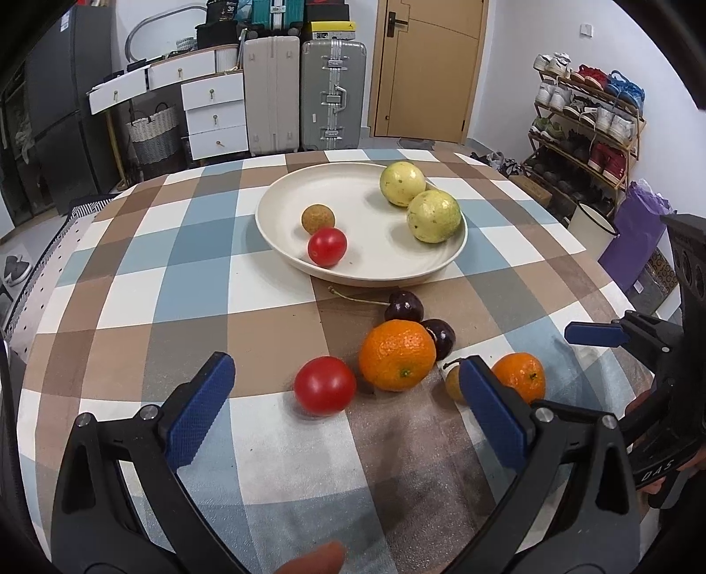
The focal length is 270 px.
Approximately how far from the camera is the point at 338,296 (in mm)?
235

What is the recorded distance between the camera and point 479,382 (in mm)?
85

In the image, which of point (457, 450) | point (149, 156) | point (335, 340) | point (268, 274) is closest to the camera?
point (457, 450)

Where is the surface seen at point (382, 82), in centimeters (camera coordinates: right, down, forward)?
(34.7, -181.7, 205.7)

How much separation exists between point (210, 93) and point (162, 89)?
603mm

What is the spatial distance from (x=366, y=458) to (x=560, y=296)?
282 mm

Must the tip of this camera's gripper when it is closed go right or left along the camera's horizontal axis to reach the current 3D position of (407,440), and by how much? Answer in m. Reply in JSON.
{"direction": "right", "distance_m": 0.041}

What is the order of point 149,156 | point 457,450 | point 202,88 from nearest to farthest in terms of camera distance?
point 457,450, point 202,88, point 149,156

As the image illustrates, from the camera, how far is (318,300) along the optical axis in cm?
23.0

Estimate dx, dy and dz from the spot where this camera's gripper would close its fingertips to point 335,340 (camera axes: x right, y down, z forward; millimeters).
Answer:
(-7, 14, 72)

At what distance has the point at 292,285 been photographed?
0.240m

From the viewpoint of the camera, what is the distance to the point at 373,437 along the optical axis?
0.496 feet

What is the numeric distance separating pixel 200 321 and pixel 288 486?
0.483 ft

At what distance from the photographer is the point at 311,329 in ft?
0.686

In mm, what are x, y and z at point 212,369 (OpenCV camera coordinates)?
(-49, 34, 88)

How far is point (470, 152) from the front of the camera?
8.080 feet

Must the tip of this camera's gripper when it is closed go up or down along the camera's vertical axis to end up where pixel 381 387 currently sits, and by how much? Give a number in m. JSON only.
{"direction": "down", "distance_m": 0.035}

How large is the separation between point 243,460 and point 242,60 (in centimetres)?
164.4

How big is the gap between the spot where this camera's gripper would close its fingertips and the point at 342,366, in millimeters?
33

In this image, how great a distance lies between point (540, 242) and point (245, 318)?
39.7 centimetres

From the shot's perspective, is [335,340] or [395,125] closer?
[335,340]

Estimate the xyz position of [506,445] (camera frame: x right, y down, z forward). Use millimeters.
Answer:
(50, 52, 61)

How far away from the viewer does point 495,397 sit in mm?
73

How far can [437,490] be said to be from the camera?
12.4 centimetres

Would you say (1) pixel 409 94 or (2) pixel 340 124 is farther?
(1) pixel 409 94

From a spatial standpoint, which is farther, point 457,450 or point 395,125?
point 395,125

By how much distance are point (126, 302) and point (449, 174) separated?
52.7cm
